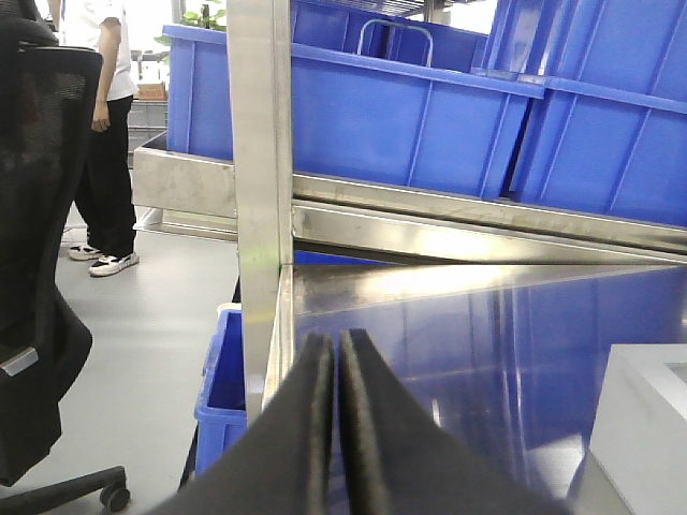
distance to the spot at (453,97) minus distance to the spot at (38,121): -0.111 m
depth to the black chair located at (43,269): 0.873 m
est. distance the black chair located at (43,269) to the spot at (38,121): 0.247 m
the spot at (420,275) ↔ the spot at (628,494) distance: 0.333 m
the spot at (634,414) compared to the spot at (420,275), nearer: the spot at (634,414)
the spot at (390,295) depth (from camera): 0.564 m
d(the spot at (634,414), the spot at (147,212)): 0.576 m
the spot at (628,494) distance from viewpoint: 0.303 m
